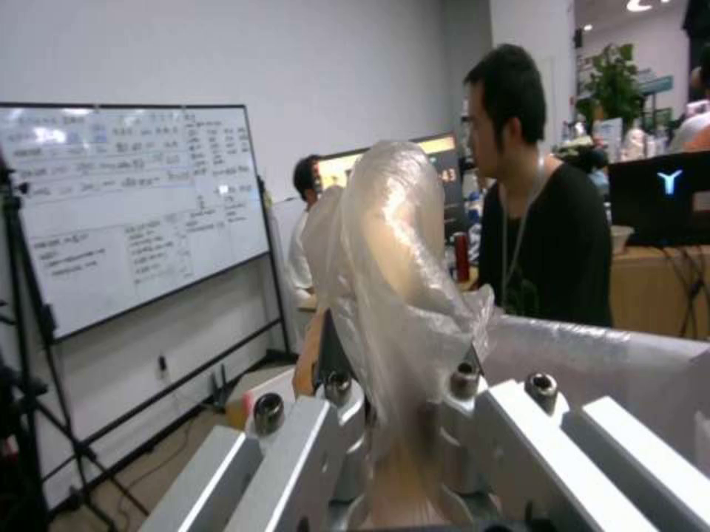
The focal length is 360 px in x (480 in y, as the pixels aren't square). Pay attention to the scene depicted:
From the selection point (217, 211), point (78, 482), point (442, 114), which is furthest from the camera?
point (442, 114)

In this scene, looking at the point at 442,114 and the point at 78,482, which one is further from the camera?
the point at 442,114

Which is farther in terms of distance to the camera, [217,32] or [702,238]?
[217,32]

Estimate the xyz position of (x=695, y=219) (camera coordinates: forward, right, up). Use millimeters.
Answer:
(1082, 1043, 112)

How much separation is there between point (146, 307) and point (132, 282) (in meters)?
0.285

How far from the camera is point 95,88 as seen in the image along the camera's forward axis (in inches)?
80.03

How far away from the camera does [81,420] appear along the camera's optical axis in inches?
81.29

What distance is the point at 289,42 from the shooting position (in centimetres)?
319.9

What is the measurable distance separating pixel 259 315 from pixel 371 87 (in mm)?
2403

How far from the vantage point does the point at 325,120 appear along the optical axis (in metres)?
3.570

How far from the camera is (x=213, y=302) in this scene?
2.744 m

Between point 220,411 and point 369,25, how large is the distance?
350.4 cm

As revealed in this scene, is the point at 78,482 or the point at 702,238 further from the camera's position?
the point at 78,482

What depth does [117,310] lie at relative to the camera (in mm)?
2015

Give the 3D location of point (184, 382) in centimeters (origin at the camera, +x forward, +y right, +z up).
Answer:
(254.5, -119.3, -60.4)

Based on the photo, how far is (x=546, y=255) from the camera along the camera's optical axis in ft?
2.979

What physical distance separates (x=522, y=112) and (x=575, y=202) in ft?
0.689

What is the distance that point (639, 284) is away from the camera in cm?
111.1

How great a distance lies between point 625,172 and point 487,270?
56.6 centimetres

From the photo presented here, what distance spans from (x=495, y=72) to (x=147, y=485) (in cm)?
234.8

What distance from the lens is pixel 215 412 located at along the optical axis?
8.682 ft

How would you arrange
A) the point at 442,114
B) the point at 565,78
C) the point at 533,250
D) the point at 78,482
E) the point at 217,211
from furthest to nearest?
the point at 442,114, the point at 565,78, the point at 217,211, the point at 78,482, the point at 533,250

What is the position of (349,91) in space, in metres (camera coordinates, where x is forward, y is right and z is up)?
(3.877, -0.035, 1.433)
